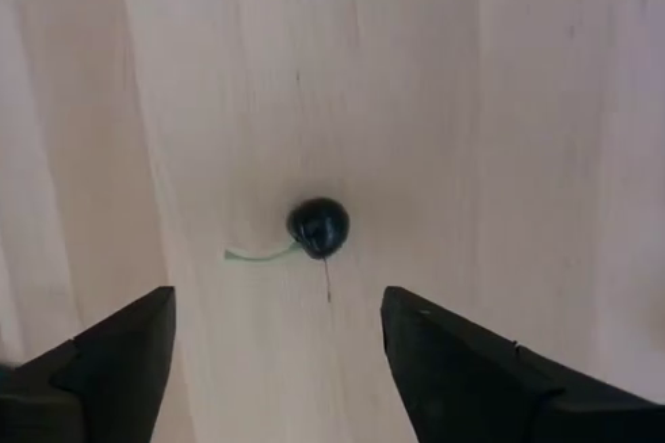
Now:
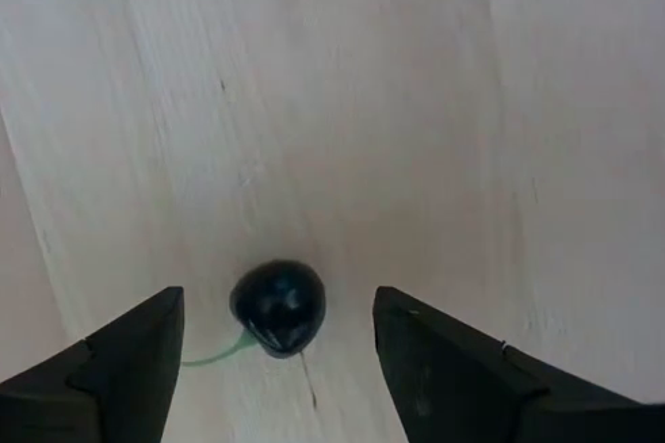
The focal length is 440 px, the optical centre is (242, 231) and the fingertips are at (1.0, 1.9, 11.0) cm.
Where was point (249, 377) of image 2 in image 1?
[291, 273]
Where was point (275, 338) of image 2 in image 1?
[316, 244]
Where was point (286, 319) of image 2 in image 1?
[323, 233]
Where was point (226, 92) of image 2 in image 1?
[299, 81]
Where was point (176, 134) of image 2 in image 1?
[260, 100]
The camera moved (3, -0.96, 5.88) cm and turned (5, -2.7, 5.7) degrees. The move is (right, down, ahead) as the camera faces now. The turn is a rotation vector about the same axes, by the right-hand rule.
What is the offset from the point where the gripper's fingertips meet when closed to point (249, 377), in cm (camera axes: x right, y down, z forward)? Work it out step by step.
Same point in image 1: (291, 273)
Lens distortion: small
With the camera's turn undone = (291, 273) rotated by (-5, 2.7, -5.7) degrees = (319, 306)
Disparity in y = 306 - 377 = -71 px
Pixels from centre = 306 - 231 = 75 px
Depth = (focal length × move down - pixels from centre × move ahead) / disparity = (440 × (-0.96) - 75 × 5.88) / (-71) = (-422.4 - 441) / (-71) = -863.4 / (-71) = 12.2 cm
Right of the camera = (x - centre x) × depth / focal length = (249 - 242) × 12.2 / 440 = 0.2 cm
Down from the camera = (y - centre y) × depth / focal length = (377 - 231) × 12.2 / 440 = 4.0 cm
From the fingertips = (right, down, depth) - fingertips = (0.2, 4.0, 12.2) - (1.0, 1.9, 11.0) = (-0.8, 2.1, 1.2) cm
Between the fingers? no
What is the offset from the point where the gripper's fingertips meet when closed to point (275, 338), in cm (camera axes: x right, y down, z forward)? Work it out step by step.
Same point in image 1: (316, 244)
Lens distortion: small
With the camera's turn undone = (316, 244) rotated by (-5, 2.7, -5.7) degrees = (341, 274)
Disparity in x = 341 - 275 = 66 px
Pixels from centre = 341 - 242 = 99 px
Depth = (focal length × move right - pixels from centre × move ahead) / disparity = (440 × 3 - 99 × 5.88) / 66 = (1320 - 582.12) / 66 = 737.88 / 66 = 11.2 cm
Right of the camera = (x - centre x) × depth / focal length = (275 - 242) × 11.2 / 440 = 0.8 cm
Down from the camera = (y - centre y) × depth / focal length = (338 - 231) × 11.2 / 440 = 2.7 cm
From the fingertips = (right, down, depth) - fingertips = (0.8, 2.7, 11.2) - (1.0, 1.9, 11.0) = (-0.2, 0.8, 0.2) cm
Between the fingers? yes
